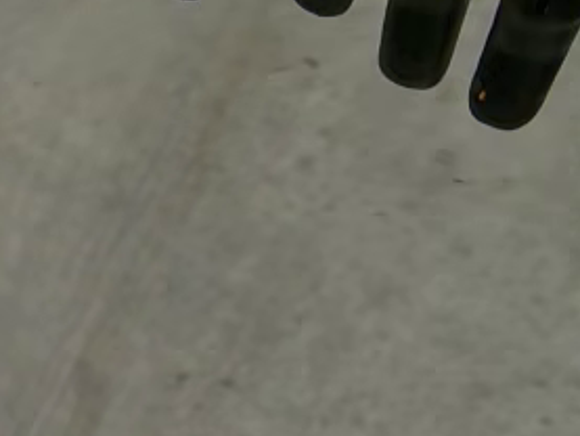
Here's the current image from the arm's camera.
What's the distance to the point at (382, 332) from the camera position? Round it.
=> About 65 centimeters.
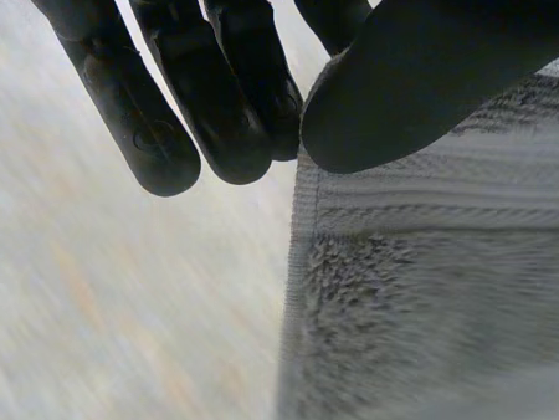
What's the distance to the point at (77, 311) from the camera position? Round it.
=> About 60 centimeters.
